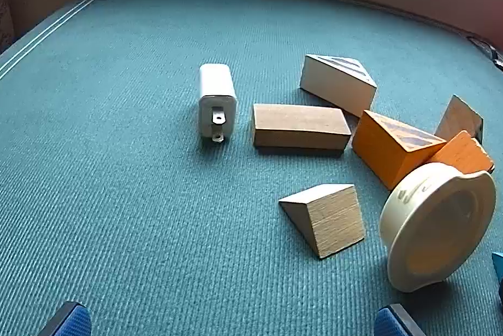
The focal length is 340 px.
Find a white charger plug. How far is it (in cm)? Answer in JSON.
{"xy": [217, 113], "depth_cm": 18.5}
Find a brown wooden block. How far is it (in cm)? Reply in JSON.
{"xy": [280, 125], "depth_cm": 19.6}
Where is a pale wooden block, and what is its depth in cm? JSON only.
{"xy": [341, 81], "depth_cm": 22.5}
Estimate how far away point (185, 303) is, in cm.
13.7
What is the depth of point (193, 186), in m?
0.179
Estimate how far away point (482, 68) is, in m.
0.356
